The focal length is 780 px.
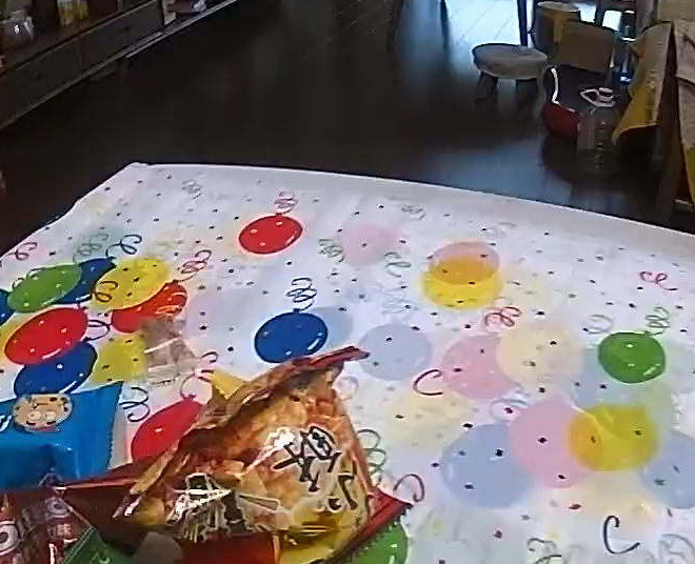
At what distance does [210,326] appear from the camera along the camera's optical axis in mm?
426

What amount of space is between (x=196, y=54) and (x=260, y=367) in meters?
3.30

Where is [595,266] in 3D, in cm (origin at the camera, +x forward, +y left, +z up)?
(47.4, -15.3, 1.4)

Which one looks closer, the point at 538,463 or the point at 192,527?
the point at 192,527

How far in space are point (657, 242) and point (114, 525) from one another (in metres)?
0.40

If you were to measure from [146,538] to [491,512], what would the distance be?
0.464ft

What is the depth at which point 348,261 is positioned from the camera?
48.1 cm

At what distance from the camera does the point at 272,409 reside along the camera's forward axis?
0.26 metres

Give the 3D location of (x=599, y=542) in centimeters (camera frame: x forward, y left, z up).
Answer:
(29.7, -10.5, -10.3)

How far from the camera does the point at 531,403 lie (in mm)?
369

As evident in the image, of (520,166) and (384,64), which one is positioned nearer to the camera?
(520,166)

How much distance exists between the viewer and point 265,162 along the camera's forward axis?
2393mm

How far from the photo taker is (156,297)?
45.5cm

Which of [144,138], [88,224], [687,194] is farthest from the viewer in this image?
[144,138]

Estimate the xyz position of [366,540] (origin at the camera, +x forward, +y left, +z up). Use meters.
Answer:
(0.300, -0.008, -0.102)

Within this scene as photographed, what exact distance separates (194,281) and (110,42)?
2811 mm

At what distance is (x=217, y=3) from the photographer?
12.113 ft

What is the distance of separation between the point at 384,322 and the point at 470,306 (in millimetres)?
51

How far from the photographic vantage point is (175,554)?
26.4 cm

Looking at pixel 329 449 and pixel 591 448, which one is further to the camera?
pixel 591 448

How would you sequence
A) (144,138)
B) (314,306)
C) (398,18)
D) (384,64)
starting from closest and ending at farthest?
1. (314,306)
2. (144,138)
3. (384,64)
4. (398,18)

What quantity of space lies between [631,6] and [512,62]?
1392 mm

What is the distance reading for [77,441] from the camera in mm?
310
